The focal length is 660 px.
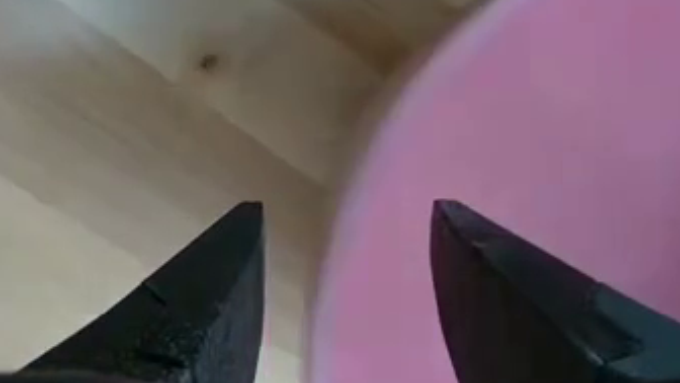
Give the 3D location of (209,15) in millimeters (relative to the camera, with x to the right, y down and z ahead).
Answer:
(-31, -42, 153)

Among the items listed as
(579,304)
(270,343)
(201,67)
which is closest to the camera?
(579,304)

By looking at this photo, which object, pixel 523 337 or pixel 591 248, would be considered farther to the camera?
pixel 591 248

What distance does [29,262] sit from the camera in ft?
0.537

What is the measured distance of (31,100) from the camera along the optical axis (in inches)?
5.94

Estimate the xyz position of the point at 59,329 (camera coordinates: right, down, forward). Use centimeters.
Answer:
(-7.3, 3.6, 17.1)

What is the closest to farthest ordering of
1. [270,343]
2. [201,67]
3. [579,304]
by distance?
[579,304] < [201,67] < [270,343]

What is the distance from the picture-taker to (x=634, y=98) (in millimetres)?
171

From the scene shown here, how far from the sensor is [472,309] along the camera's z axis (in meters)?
0.091

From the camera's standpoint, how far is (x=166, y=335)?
64 millimetres

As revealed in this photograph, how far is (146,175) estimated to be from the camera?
0.163 m

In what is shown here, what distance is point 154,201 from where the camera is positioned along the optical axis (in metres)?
0.165

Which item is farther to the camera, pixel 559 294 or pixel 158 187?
pixel 158 187

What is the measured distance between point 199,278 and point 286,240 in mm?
99

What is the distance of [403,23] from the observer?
163 millimetres

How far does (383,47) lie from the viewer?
164 mm

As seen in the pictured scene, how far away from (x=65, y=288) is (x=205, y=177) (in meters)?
0.046

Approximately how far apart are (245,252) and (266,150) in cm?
8.5

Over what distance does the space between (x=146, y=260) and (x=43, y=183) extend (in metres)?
0.032

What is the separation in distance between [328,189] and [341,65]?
0.033 meters

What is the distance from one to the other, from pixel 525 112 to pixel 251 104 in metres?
0.068

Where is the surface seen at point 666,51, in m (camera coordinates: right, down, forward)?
(0.080, -0.034, 0.162)
